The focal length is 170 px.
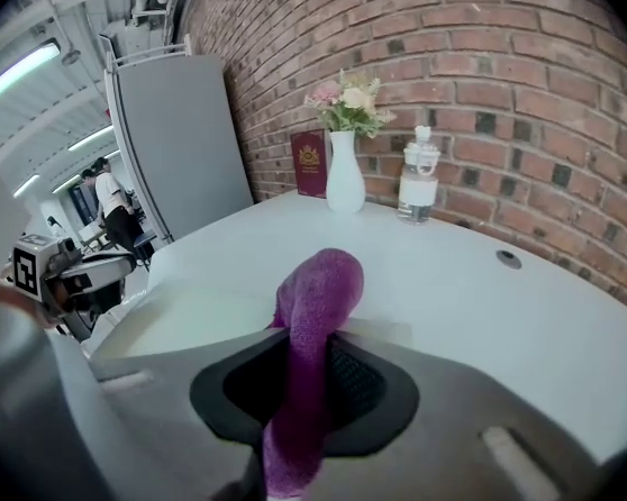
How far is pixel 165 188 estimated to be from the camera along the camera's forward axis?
0.596 metres

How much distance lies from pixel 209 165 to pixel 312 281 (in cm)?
89.9

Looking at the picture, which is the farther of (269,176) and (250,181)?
(250,181)

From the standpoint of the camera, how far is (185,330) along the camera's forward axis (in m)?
0.203

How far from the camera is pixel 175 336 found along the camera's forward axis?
0.194 meters

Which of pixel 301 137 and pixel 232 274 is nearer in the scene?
pixel 232 274

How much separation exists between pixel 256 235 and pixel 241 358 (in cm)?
37.7

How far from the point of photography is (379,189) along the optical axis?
0.453 m

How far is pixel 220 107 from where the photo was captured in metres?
0.612

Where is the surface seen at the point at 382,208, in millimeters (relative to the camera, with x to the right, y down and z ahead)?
(191, -116, 444)

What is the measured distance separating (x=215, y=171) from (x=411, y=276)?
36.49 inches

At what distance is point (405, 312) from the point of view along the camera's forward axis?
0.195 metres

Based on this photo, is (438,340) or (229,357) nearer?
(229,357)

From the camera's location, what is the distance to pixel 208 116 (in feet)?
1.951

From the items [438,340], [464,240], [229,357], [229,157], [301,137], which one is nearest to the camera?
[229,357]

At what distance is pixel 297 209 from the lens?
512 mm

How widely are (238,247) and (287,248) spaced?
0.122 meters

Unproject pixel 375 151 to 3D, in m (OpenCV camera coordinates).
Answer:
(0.168, -0.264, 0.398)

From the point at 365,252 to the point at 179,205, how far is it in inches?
33.57

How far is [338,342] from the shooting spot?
0.085m

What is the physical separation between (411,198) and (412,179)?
0.135 feet

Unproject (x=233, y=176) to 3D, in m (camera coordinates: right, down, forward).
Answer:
(-0.430, -0.394, 0.812)

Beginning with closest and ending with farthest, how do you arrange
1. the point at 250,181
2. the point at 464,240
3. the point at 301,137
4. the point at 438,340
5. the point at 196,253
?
the point at 438,340 < the point at 464,240 < the point at 196,253 < the point at 301,137 < the point at 250,181
